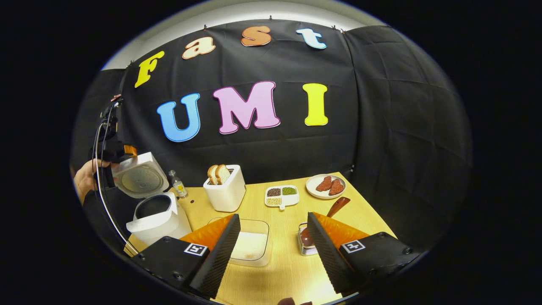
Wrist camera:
**how far between the point at (300,212) and the point at (371,171)
A: 409 mm B: 1073 mm C: 662 mm**
C

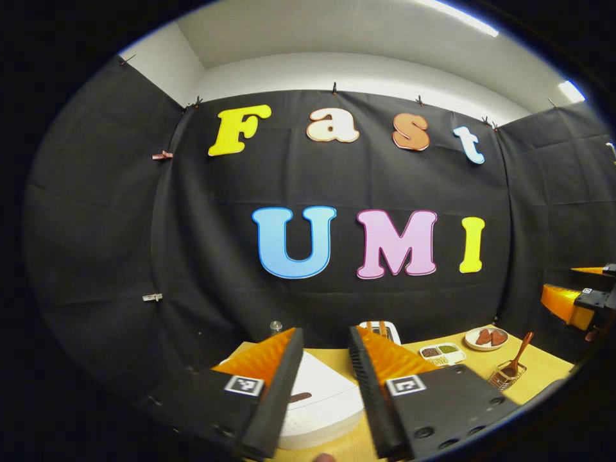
**how far between the point at (386,256) and the point at (157,196)
A: 2744 mm B: 4459 mm C: 1039 mm D: 1689 mm**
C

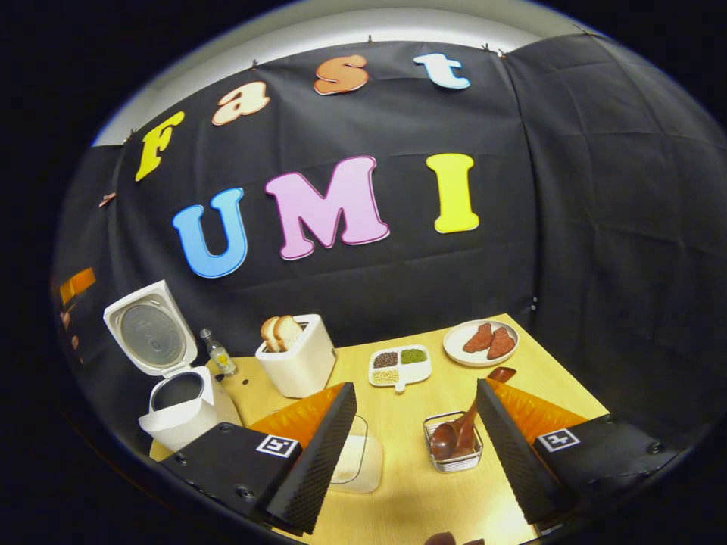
**how far between the point at (526,128) and the point at (273,434)
A: 820 mm B: 1192 mm**
B

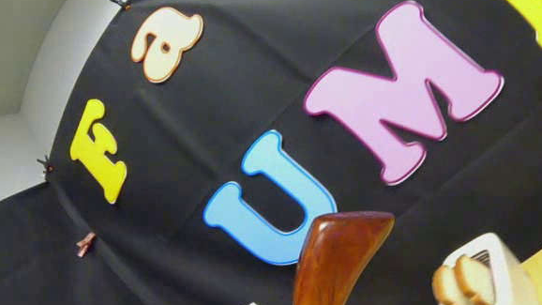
**how far between the point at (101,202) and the point at (450,37)
A: 1084 mm B: 1601 mm C: 2366 mm D: 733 mm**
A

